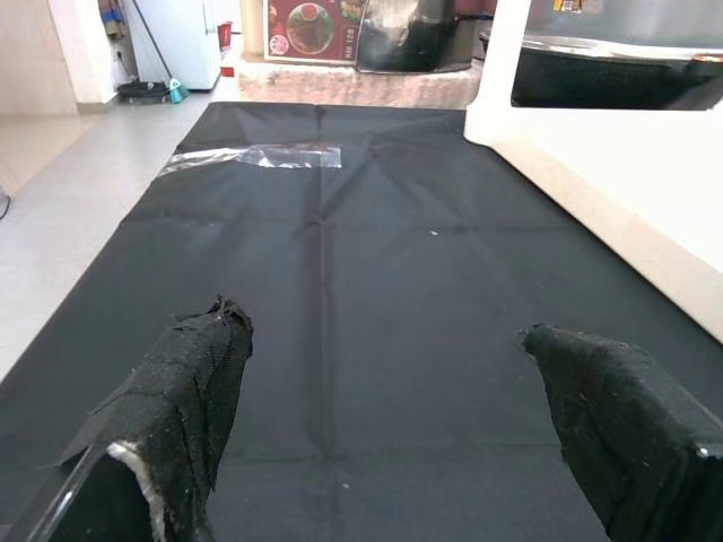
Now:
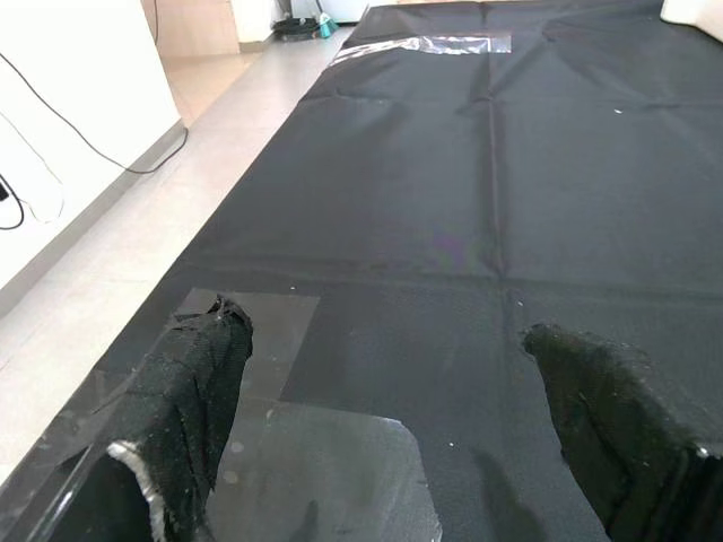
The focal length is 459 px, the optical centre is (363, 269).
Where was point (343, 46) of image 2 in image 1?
[178, 149]
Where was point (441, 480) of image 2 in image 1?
out of view
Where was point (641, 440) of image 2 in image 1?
on the gripper
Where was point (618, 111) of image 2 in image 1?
[434, 232]
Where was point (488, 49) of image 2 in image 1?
[320, 163]
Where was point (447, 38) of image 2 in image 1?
[282, 150]
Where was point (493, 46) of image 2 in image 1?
[324, 161]
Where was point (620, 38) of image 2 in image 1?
[435, 155]
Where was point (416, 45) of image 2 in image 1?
[250, 158]
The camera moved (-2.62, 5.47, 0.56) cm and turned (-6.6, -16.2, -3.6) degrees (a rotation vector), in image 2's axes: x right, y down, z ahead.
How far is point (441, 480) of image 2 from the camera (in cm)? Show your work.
In image 1: out of view, so can't triangulate
Depth by eye: about 15.3 cm
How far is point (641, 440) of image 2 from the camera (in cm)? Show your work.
In image 1: it moves with the camera, so can't triangulate
Depth by eye: about 6.6 cm
